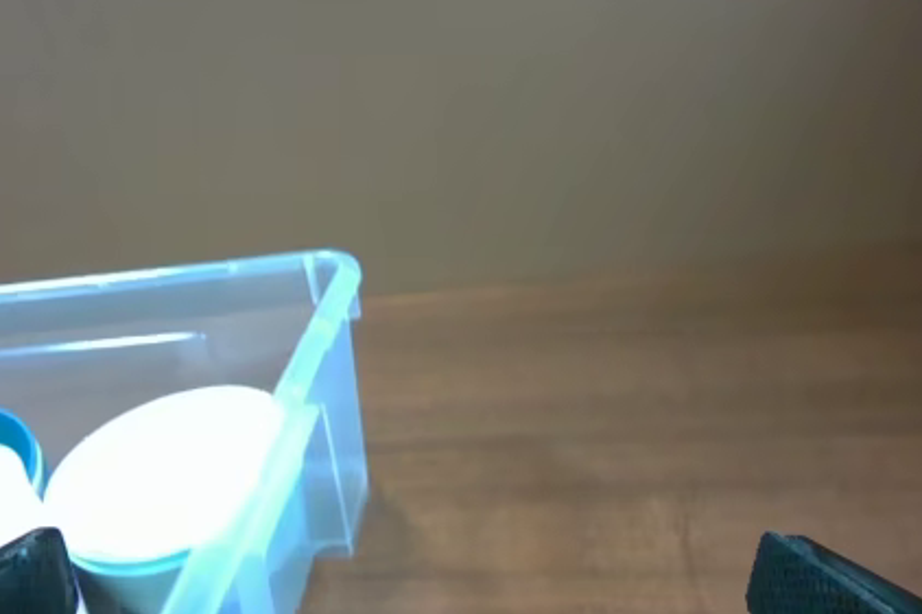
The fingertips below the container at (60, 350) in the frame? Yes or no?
yes

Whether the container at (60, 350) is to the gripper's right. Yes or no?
no

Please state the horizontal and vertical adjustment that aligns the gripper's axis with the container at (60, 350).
left 222 mm / down 127 mm

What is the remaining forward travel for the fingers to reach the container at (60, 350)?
about 296 mm

